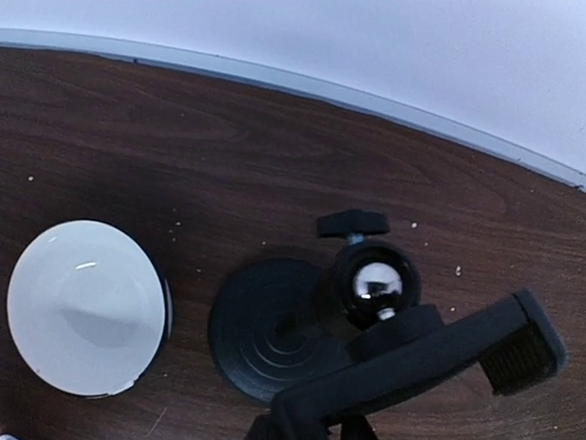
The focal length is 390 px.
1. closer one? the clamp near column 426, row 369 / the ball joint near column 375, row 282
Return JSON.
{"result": "clamp"}
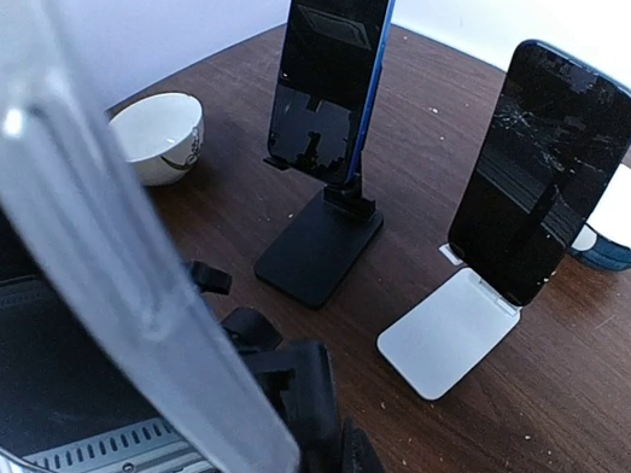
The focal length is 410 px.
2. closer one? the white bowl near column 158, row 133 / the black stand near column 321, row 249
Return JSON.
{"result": "black stand"}
